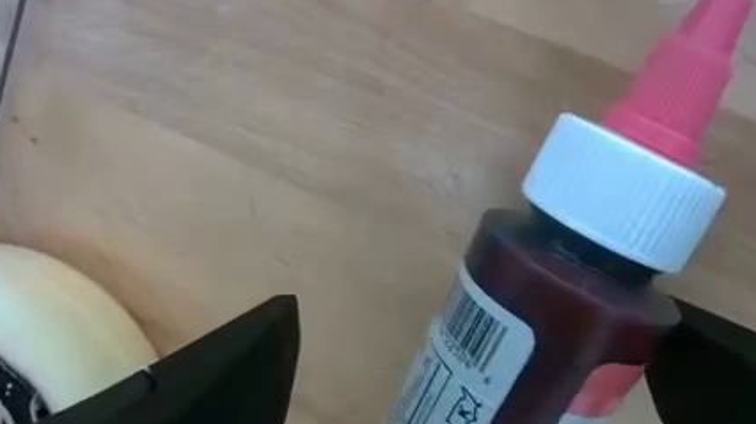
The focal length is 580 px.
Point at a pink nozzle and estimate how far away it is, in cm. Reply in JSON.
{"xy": [666, 109], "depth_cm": 7.9}
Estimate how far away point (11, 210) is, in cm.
13.5
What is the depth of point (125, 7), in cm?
11.8
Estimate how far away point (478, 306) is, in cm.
8.3
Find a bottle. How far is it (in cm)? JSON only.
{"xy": [556, 318], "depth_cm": 7.8}
